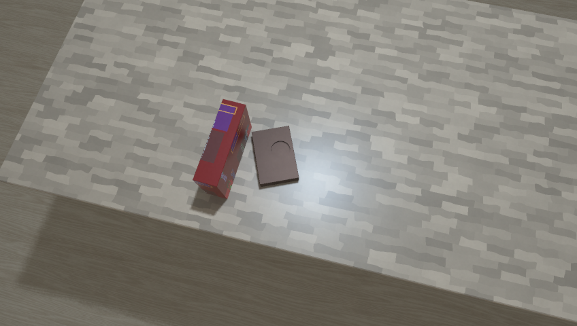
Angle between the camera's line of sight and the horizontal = 73 degrees
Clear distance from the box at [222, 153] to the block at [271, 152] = 7 millimetres
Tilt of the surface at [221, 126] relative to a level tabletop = 0 degrees
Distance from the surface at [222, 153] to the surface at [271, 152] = 117 millimetres
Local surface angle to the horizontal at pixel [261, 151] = 0 degrees
